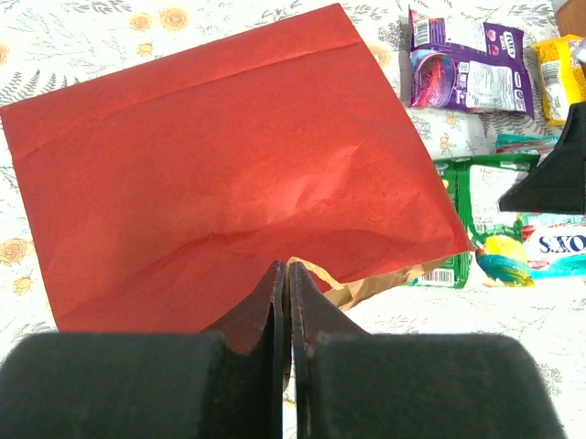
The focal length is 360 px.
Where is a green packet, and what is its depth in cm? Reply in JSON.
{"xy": [454, 171], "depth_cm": 39.4}
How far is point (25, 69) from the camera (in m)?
0.416
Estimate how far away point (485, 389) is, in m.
0.031
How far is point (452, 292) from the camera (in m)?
0.406
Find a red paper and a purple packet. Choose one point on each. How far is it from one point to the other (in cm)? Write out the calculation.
Red paper: at (176, 173), depth ≈ 26.4 cm
Purple packet: at (467, 61), depth ≈ 43.7 cm
Difference in the image plane ≈ 34.4 cm
Depth difference = 43.7 - 26.4 = 17.3 cm
Total distance = √(difference in the image plane² + depth difference²) = √(34.4² + 17.3²) = 38.5 cm
